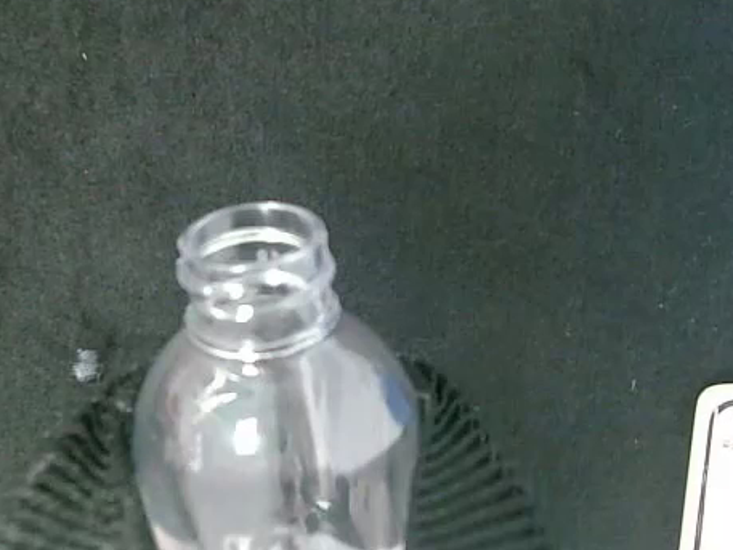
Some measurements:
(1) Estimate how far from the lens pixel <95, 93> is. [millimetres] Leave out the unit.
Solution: 195
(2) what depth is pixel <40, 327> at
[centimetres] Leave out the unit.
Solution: 20.2
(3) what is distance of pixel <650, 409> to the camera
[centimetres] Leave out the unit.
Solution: 24.8
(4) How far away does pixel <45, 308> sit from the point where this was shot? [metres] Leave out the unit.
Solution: 0.201
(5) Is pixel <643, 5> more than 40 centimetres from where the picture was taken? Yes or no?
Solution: No.
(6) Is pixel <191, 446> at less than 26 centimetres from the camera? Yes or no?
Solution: Yes.
